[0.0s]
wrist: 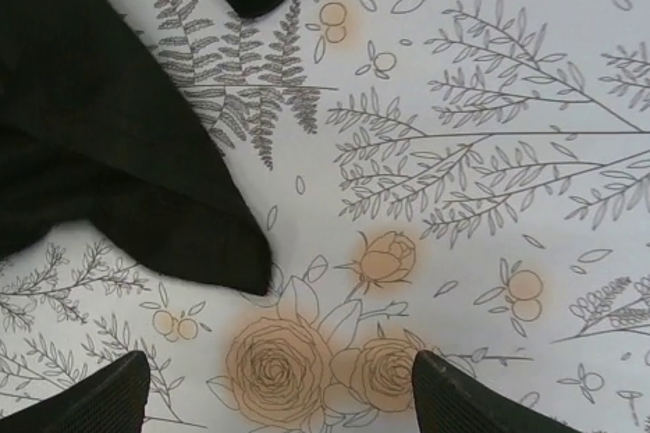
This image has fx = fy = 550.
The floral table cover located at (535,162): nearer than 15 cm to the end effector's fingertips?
yep
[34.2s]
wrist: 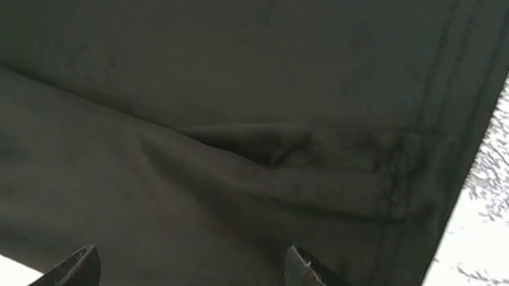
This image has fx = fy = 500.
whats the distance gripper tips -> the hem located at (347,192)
8.2 cm
